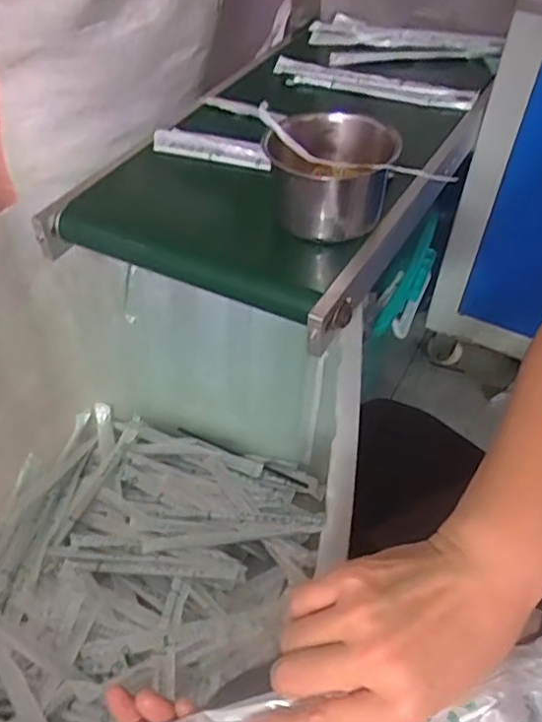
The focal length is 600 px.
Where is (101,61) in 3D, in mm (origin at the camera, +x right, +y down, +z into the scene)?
(-239, -413, 926)

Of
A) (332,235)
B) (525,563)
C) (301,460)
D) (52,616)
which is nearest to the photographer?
(525,563)

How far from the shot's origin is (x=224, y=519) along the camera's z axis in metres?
0.880

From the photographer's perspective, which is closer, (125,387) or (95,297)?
(95,297)

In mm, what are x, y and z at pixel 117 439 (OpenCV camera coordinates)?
(-257, 135, 998)

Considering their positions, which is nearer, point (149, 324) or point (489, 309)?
point (149, 324)

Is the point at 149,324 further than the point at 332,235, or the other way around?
the point at 149,324

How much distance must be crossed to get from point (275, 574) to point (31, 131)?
78.3cm

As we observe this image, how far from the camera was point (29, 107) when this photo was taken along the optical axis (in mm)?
976

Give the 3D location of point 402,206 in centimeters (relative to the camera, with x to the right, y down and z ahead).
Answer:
(12.6, -14.3, 60.8)

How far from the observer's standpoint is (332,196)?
0.596m

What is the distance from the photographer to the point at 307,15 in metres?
1.054

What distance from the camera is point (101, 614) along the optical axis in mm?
744

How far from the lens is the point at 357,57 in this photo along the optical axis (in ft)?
3.167

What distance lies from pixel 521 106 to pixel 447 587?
74.7 centimetres

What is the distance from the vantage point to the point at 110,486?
35.81 inches

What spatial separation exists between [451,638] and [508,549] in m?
0.050

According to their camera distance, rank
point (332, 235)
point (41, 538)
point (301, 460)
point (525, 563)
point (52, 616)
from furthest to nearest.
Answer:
point (301, 460) → point (41, 538) → point (52, 616) → point (332, 235) → point (525, 563)

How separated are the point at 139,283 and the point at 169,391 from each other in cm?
20.4

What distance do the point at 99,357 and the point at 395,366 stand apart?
0.605 metres

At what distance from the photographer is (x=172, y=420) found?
1.006 metres

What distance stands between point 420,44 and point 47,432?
31.58 inches

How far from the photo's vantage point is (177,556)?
2.698 feet
